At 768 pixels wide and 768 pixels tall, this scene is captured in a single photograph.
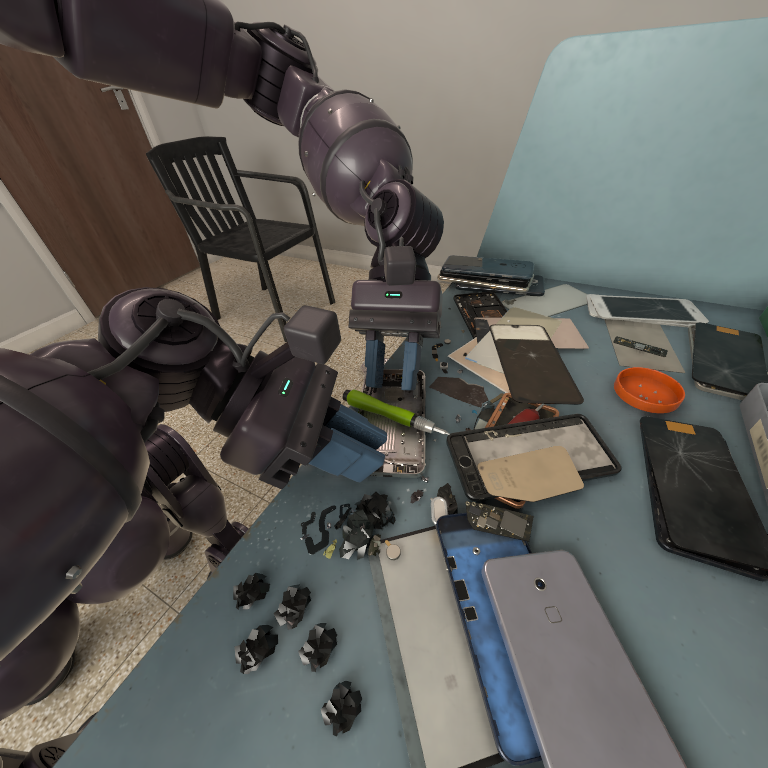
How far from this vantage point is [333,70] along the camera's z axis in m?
1.78

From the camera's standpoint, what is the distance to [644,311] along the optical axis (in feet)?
1.64

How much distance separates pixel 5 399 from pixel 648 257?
2.259ft

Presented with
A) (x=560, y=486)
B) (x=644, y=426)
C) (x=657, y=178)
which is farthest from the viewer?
(x=657, y=178)

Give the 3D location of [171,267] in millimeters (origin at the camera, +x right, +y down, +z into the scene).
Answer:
(-1455, -798, 2422)

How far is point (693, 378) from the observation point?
0.39 meters

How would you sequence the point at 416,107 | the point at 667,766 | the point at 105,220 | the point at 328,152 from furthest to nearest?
the point at 105,220 → the point at 416,107 → the point at 328,152 → the point at 667,766

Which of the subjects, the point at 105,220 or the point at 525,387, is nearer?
the point at 525,387

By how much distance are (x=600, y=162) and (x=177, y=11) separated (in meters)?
0.53

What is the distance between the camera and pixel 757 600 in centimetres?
23.7

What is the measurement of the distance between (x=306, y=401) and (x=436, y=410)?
0.543 feet

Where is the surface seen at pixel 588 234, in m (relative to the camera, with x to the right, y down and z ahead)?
(0.311, -0.228, 0.539)

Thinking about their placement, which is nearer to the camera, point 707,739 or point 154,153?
point 707,739

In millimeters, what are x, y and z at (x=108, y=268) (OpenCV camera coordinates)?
(-1633, -685, 2096)

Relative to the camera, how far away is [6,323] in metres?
1.77

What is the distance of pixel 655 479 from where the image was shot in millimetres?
301

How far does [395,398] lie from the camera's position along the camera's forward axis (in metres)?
0.40

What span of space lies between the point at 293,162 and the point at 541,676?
260.2 cm

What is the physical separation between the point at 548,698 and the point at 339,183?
1.543 ft

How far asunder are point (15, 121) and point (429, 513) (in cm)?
253.3

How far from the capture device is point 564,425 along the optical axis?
345 mm

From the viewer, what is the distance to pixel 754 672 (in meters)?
0.21

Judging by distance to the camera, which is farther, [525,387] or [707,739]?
[525,387]
